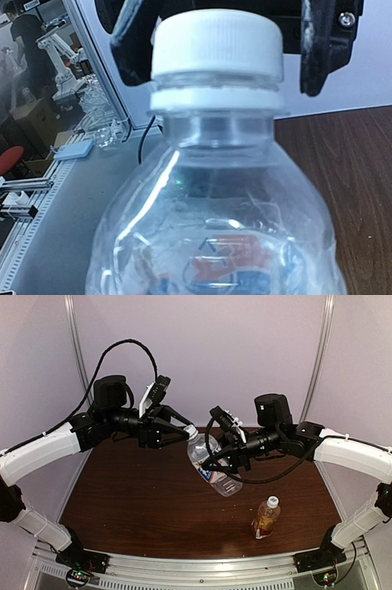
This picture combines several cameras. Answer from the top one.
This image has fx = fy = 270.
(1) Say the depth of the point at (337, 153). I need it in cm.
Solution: About 51.9 centimeters.
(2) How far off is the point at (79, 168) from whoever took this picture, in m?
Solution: The camera is 0.758 meters from the point at (79, 168).
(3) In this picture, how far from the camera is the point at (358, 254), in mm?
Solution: About 347 millimeters.
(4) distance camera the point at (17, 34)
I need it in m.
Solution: The point at (17, 34) sits about 2.440 meters away.
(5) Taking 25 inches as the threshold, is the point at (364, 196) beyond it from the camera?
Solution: Nope.
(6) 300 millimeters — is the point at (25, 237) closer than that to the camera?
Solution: Nope.
